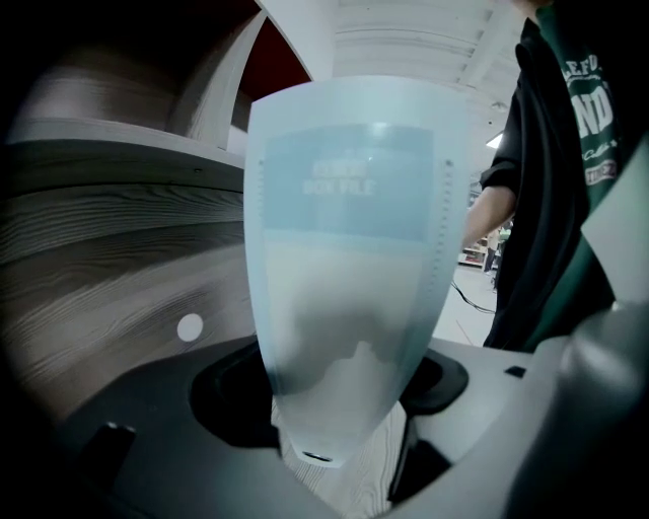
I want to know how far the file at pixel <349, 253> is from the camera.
0.047 meters

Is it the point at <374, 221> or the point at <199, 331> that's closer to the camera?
the point at <374, 221>

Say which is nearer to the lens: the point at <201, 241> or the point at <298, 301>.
the point at <298, 301>

